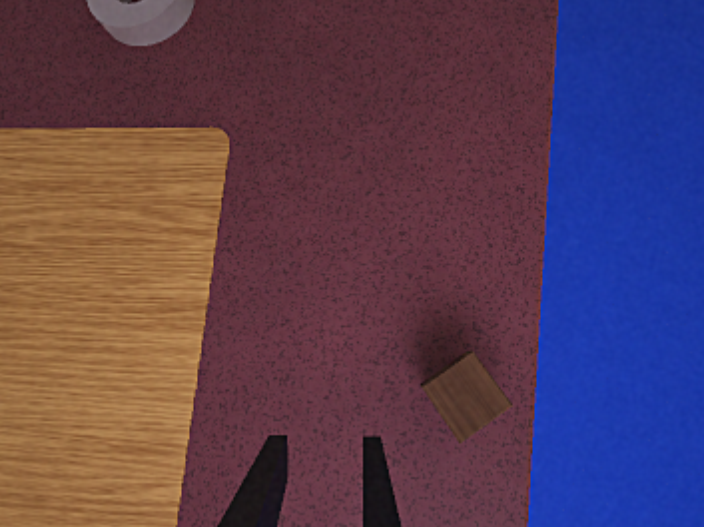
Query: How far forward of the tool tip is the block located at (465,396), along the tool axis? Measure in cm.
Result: Around 8.4 cm to go.
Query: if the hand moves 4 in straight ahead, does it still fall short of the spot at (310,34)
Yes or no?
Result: yes
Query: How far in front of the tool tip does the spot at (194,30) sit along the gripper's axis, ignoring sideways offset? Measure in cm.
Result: That'd be 23.0 cm.
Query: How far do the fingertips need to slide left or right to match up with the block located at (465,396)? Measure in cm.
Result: I'd say 5.9 cm to the right.
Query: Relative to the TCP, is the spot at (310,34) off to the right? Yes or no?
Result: no
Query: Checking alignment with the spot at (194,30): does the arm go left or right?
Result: The spot at (194,30)? left.
